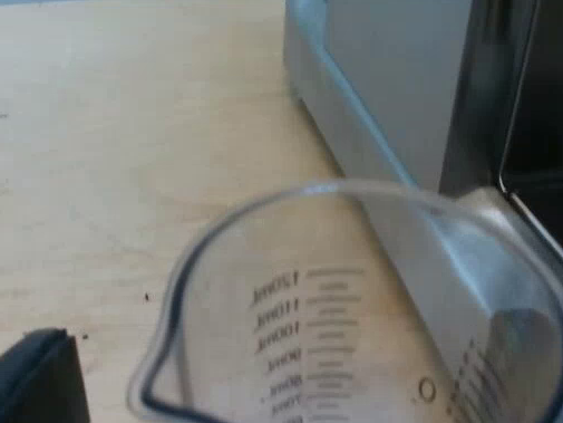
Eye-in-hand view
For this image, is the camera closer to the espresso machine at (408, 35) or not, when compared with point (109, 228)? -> yes
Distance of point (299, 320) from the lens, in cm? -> approx. 12.0cm
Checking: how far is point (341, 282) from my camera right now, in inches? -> approx. 4.7in
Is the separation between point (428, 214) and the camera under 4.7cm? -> no
